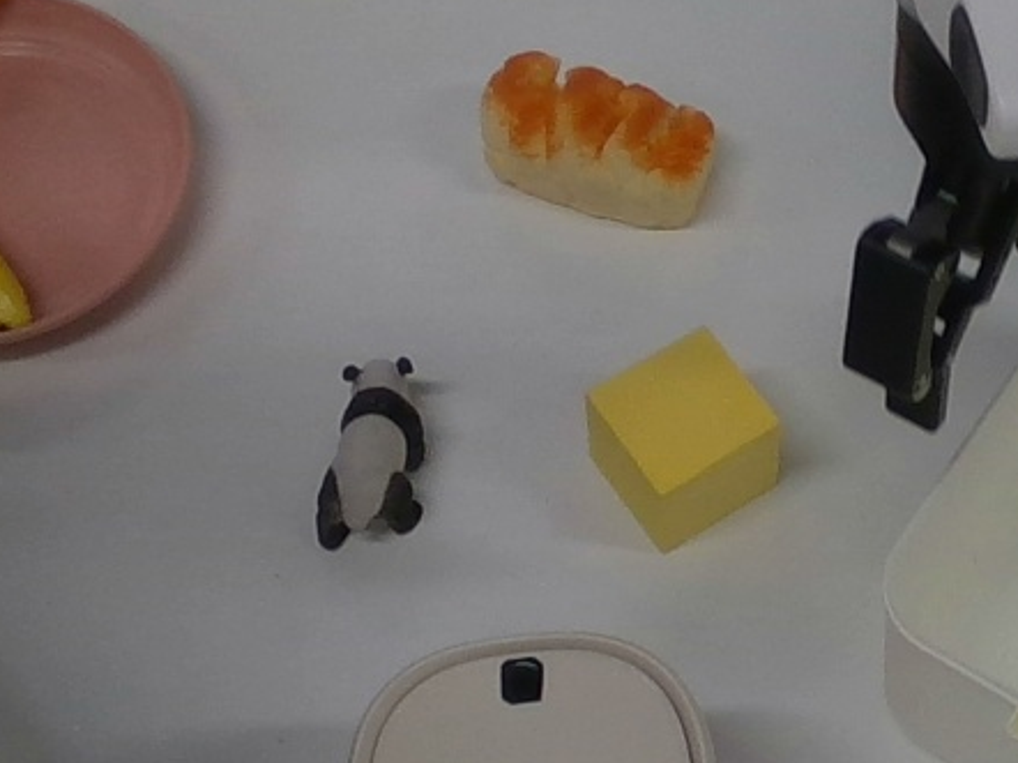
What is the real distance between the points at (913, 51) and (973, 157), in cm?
3.7
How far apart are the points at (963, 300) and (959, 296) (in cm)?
0.2
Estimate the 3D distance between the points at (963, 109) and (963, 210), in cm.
4.0
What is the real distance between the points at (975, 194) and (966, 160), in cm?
1.6
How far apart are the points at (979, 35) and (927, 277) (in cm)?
10.5
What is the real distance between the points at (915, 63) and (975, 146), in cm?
3.1
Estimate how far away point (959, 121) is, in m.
0.624
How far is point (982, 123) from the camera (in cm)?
55.9
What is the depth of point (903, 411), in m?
0.715
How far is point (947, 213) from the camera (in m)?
0.651
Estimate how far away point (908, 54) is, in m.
0.623
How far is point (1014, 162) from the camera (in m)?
0.631
